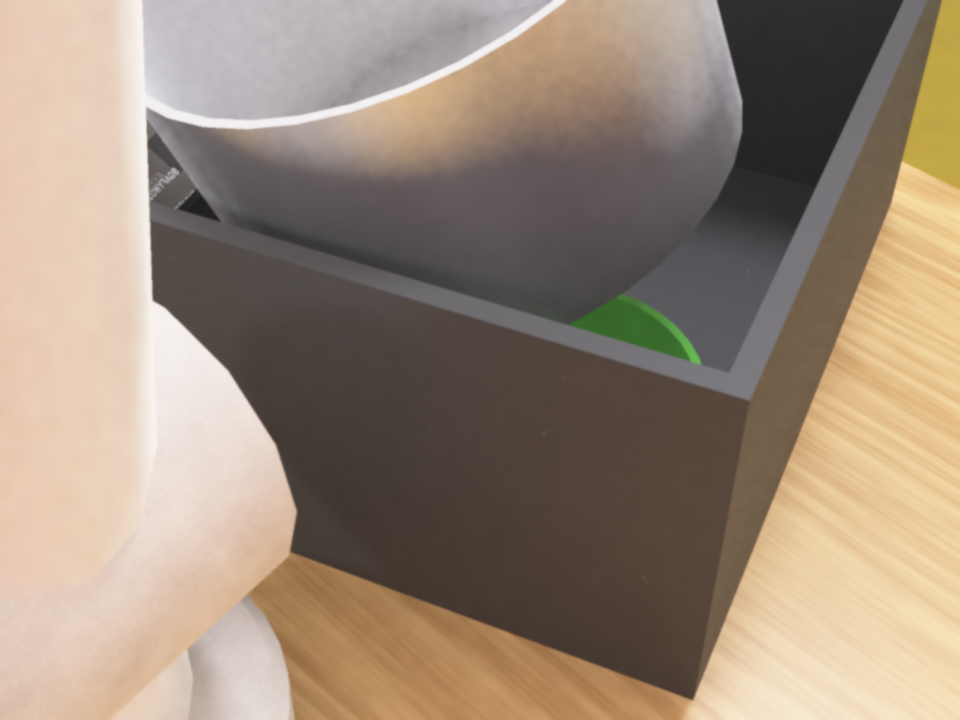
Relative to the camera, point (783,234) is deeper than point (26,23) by 37.6 cm.
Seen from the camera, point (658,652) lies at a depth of 40.4 cm.
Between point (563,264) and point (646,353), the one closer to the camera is point (646,353).
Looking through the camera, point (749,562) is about 44.9 cm away.
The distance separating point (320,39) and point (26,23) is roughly 32.5 cm.
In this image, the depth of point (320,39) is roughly 50.6 cm.
